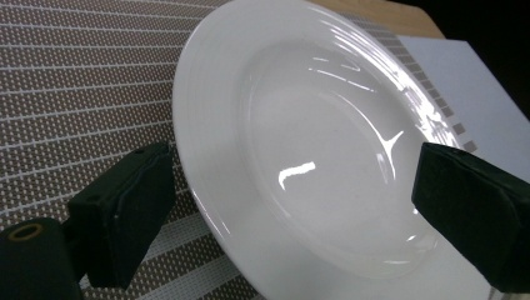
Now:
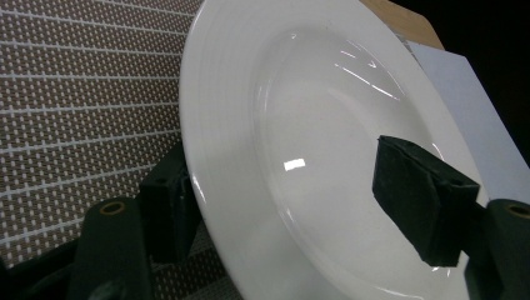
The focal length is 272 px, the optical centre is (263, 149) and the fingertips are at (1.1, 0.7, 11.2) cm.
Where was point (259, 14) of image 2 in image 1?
[237, 37]
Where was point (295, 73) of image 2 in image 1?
[276, 81]
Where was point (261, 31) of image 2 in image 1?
[240, 51]
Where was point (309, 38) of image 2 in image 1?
[286, 50]
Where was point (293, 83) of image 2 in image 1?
[275, 90]
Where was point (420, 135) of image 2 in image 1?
[407, 123]
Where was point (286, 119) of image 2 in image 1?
[271, 123]
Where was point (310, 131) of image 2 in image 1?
[295, 131]
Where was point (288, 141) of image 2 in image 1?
[274, 143]
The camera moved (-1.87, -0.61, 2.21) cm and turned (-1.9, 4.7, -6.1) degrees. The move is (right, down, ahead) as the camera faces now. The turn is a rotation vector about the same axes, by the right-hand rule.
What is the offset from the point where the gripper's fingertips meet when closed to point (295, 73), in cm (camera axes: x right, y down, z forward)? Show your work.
Match in image 1: (276, 81)
Lens distortion: small
With the camera's turn undone = (276, 81) rotated by (1.9, -4.7, 6.1) degrees = (261, 72)
Parallax in x = 261 - 295 = -34 px
Pixels from centre = 261 - 263 = -2 px
Depth = (focal length × move right - pixels from centre × move ahead) / parallax = (272 × (-1.87) - (-2) × 2.21) / (-34) = (-508.64 - (-4.42)) / (-34) = -504.22 / (-34) = 14.8 cm
Right of the camera = (x - centre x) × depth / focal length = (295 - 263) × 14.8 / 272 = 1.7 cm
Down from the camera = (y - centre y) × depth / focal length = (73 - 149) × 14.8 / 272 = -4.1 cm
Offset = (right, down, depth) - fingertips = (1.7, -4.1, 14.8) - (1.1, 0.7, 11.2) = (0.6, -4.8, 3.6) cm
Between the fingers? no
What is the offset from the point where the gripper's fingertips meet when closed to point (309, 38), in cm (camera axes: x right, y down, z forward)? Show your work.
Match in image 1: (286, 50)
Lens distortion: small
With the camera's turn undone = (286, 50) rotated by (1.9, -4.7, 6.1) degrees = (275, 42)
Parallax in x = 275 - 309 = -34 px
Pixels from centre = 275 - 263 = 12 px
Depth = (focal length × move right - pixels from centre × move ahead) / parallax = (272 × (-1.87) - 12 × 2.21) / (-34) = (-508.64 - 26.52) / (-34) = -535.16 / (-34) = 15.7 cm
Right of the camera = (x - centre x) × depth / focal length = (309 - 263) × 15.7 / 272 = 2.7 cm
Down from the camera = (y - centre y) × depth / focal length = (38 - 149) × 15.7 / 272 = -6.4 cm
Offset = (right, down, depth) - fingertips = (2.7, -6.4, 15.7) - (1.1, 0.7, 11.2) = (1.6, -7.1, 4.5) cm
Between the fingers? no
